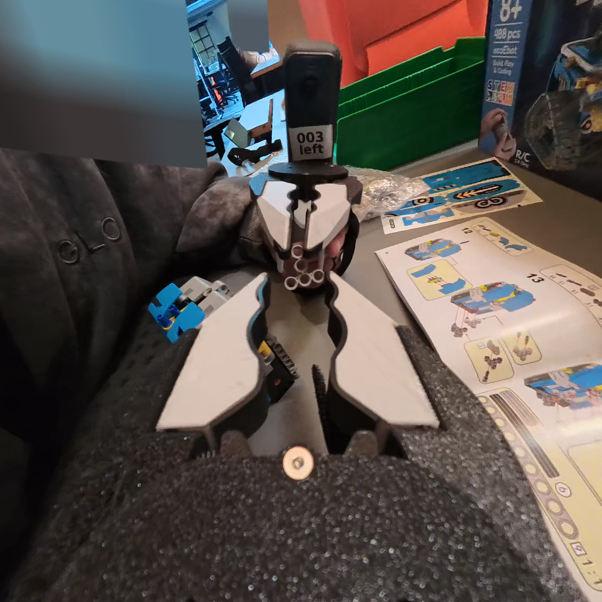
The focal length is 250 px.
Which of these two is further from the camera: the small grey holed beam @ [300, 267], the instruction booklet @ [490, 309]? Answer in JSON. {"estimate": "instruction booklet"}
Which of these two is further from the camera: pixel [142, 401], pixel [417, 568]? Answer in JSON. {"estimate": "pixel [142, 401]"}
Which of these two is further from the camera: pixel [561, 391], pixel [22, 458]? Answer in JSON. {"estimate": "pixel [22, 458]"}
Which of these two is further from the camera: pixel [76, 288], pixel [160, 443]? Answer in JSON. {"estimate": "pixel [76, 288]"}
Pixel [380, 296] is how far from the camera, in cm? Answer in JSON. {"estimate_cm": 26.6}
